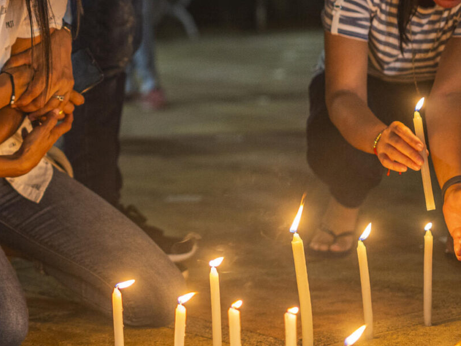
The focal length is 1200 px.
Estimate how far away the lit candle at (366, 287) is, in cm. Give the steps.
Edge pixels: (366, 226), (368, 337)
True size ~ 26.2 cm
Size in the image = sqrt((368 - 366)**2 + (337 - 226)**2) = 111 px
Depth = focal length * true size / size in the image = 1200 * 26.2 / 111 = 283.2 cm
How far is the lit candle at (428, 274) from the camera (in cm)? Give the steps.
Edge pixels: (429, 222), (426, 326)
True size ~ 25.3 cm
Size in the image = sqrt((429 - 426)**2 + (326 - 222)**2) = 104 px
Depth = focal length * true size / size in the image = 1200 * 25.3 / 104 = 291.9 cm
